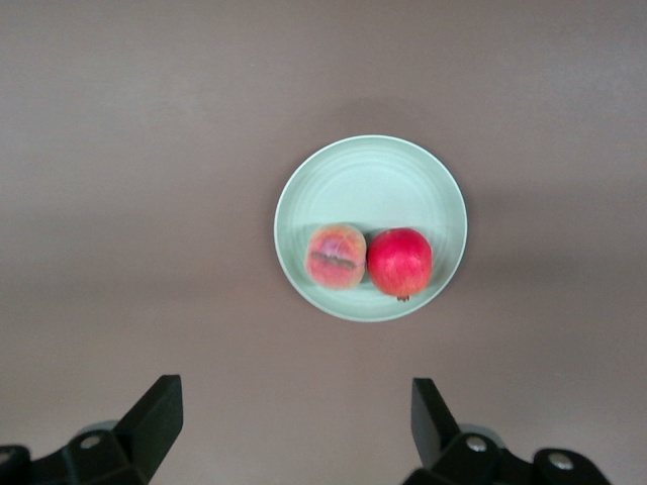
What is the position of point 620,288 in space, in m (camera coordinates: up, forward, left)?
(-0.055, 0.479, -0.363)

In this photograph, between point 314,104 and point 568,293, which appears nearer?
point 314,104

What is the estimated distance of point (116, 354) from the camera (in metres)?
0.544

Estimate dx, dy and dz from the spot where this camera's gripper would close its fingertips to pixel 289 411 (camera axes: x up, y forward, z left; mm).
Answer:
(-178, 387, 41)

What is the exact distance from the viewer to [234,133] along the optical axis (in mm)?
458

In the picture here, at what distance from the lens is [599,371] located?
507mm

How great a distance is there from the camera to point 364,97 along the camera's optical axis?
0.440 meters

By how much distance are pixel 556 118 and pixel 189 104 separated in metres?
0.418

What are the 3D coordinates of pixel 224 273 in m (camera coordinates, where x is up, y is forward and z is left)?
(-0.038, 0.505, 0.130)

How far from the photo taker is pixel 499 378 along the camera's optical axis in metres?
0.518

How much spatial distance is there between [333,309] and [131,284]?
0.882 feet

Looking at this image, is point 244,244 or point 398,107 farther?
point 244,244

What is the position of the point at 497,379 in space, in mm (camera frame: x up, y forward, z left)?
(-181, 519, -229)

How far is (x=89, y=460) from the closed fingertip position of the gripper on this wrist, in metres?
0.082

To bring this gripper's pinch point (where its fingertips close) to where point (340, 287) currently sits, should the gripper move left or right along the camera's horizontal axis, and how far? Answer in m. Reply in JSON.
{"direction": "right", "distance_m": 0.027}

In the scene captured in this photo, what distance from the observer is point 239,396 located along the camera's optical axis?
1.804 ft

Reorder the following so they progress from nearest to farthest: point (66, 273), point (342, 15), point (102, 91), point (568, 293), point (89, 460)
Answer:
point (89, 460)
point (342, 15)
point (102, 91)
point (568, 293)
point (66, 273)

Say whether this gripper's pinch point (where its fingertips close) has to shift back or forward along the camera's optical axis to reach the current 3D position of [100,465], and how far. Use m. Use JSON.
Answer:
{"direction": "back", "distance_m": 0.067}

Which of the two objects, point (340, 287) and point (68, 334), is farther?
point (68, 334)

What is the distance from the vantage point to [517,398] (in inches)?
20.61

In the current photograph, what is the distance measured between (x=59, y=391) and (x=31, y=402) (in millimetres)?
49

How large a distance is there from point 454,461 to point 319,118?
0.405 m

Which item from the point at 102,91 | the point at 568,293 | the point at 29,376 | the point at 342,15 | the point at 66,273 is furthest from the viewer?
the point at 29,376

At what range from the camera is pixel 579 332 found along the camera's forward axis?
496 mm

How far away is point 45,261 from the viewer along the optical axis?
0.513m

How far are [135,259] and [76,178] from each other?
0.401ft

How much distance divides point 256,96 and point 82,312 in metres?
0.375
